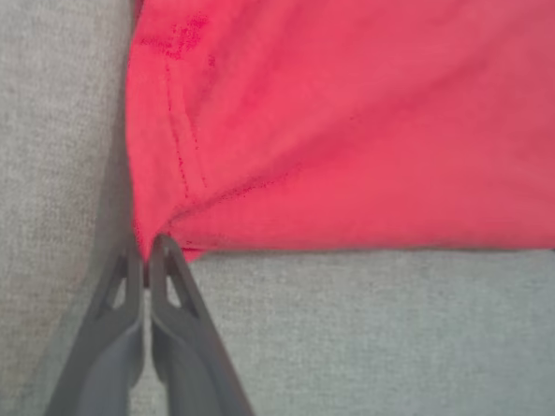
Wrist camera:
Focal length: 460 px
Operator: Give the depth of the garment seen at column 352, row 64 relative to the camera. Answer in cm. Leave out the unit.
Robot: 20.1
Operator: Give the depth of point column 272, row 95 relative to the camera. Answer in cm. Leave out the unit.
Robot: 17.1
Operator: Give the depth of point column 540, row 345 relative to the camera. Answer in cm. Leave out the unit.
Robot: 24.7
